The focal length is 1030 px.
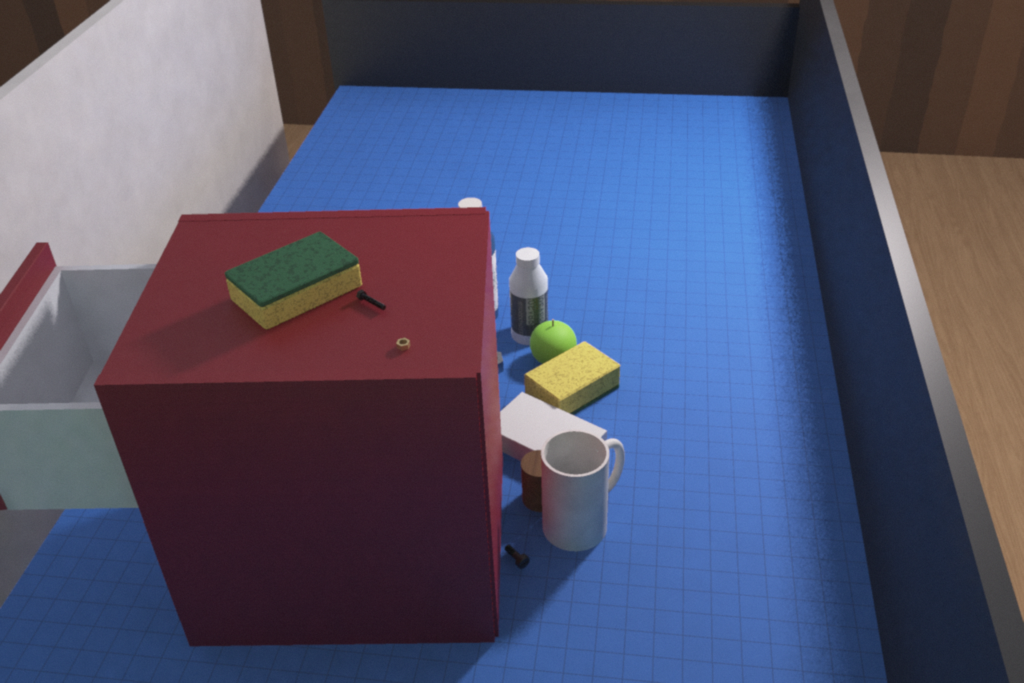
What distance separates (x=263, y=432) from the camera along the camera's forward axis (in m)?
0.834

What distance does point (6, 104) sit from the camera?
1.243m

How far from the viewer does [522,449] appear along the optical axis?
1.183 m

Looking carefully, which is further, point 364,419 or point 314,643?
point 314,643

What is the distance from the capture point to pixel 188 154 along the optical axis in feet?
5.685

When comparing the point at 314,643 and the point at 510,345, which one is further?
the point at 510,345

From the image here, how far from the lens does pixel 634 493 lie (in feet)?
3.776

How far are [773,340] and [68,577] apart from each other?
2.937 ft

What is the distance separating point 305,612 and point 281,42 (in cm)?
285.1

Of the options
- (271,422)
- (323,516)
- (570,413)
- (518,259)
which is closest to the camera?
(271,422)

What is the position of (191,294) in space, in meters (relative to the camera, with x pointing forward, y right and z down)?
(0.901, -0.280, -0.041)

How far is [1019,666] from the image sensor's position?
65.6cm

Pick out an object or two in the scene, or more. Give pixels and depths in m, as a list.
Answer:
- sponge [574,378]: 1.254 m
- bottle [527,295]: 1.323 m

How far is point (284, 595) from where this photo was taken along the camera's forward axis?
960mm

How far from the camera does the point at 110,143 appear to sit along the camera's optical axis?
1483 mm

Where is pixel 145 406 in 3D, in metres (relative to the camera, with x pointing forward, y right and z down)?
(0.818, -0.292, 0.052)

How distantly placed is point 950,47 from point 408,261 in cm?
271.3

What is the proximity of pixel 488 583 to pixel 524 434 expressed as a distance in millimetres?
274
